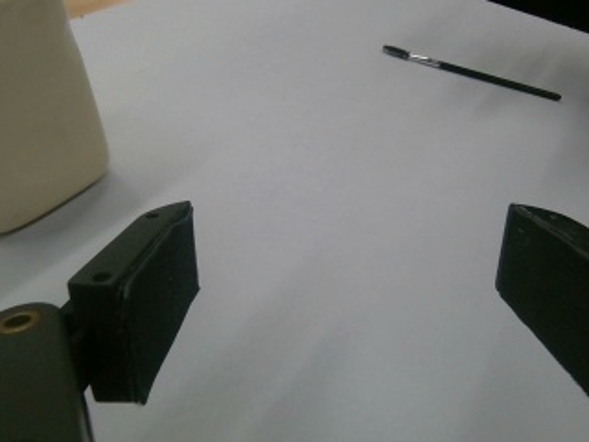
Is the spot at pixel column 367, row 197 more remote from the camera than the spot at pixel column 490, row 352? yes
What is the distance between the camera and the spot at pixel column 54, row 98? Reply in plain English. Its depth is about 7.3 inches.
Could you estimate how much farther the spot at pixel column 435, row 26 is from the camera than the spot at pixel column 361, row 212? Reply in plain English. About 7.8 inches further away.
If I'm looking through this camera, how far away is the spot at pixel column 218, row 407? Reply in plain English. Around 6.6 inches.
